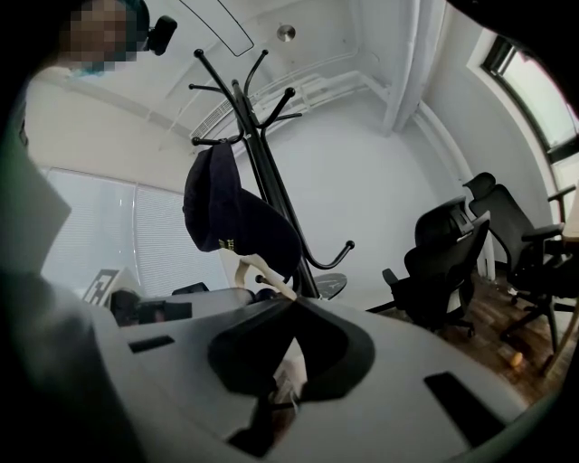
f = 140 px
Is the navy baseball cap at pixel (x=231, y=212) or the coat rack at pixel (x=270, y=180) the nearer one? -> The navy baseball cap.
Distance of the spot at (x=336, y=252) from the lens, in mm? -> 1544 mm.
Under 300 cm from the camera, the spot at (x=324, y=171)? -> Yes.
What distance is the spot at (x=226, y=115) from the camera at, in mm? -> 1293 mm.
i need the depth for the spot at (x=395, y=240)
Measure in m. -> 1.317 m.
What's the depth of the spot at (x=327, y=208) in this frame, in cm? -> 159.8 cm.
